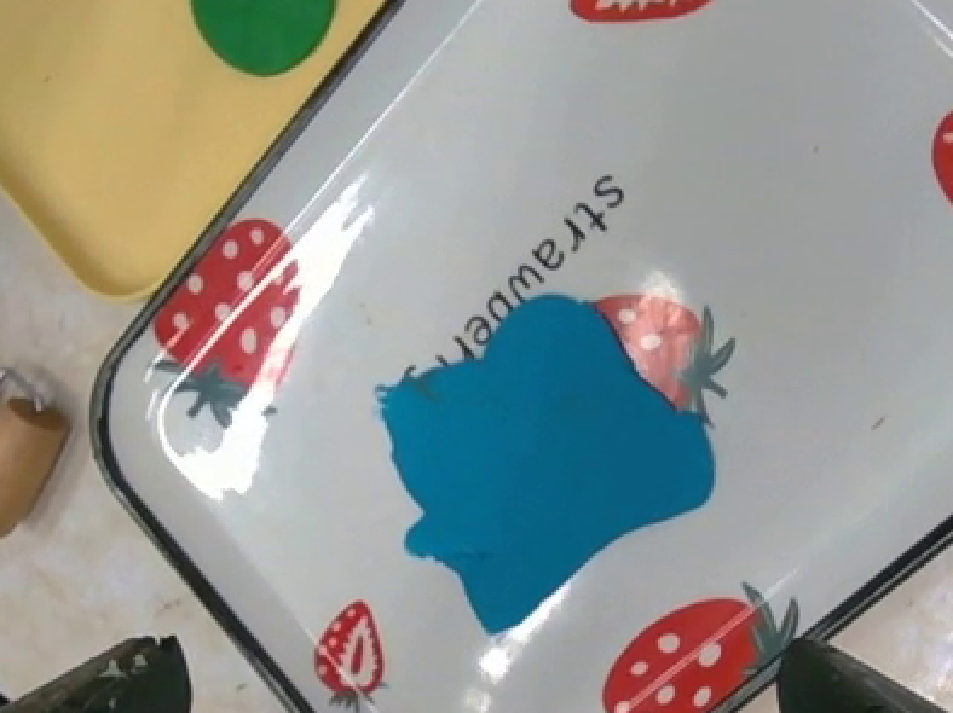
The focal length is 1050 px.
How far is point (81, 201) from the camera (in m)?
0.442
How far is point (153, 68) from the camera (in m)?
0.421
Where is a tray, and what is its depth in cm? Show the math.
Position in the image: (685, 175)
Edges: (399, 5), (876, 595)
Span in pixels = sqrt((876 - 399)^2 + (595 - 5)^2) = 759 px
Actual span: about 26.7 cm
Distance from the camera = focal length * actual span / span in pixels = 1050 * 26.7 / 759 = 36.9 cm
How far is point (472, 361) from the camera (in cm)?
39.0
